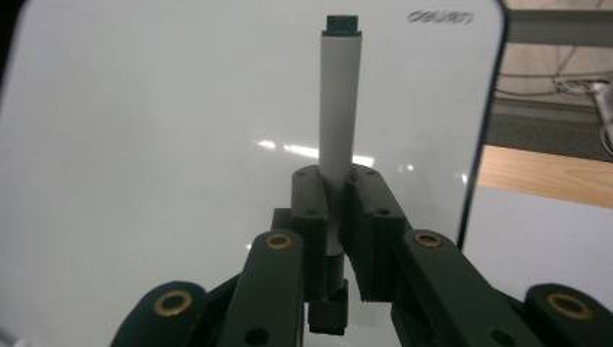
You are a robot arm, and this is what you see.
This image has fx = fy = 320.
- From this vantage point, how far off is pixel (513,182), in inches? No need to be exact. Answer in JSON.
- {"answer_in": 14}
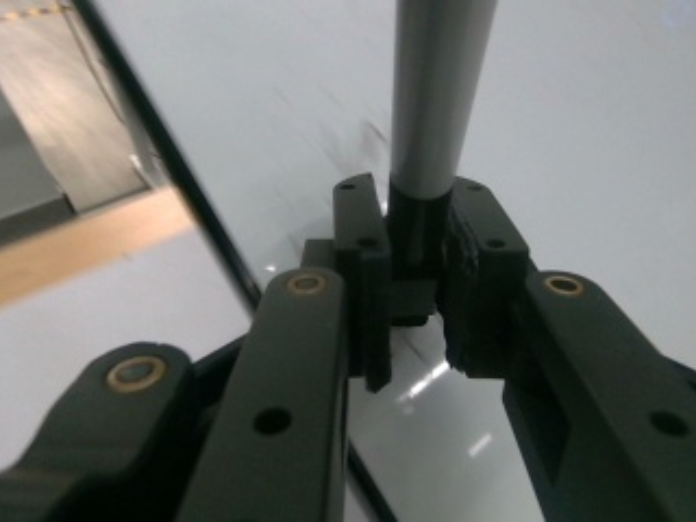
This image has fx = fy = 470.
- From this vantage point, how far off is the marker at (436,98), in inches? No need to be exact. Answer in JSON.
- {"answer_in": 3}
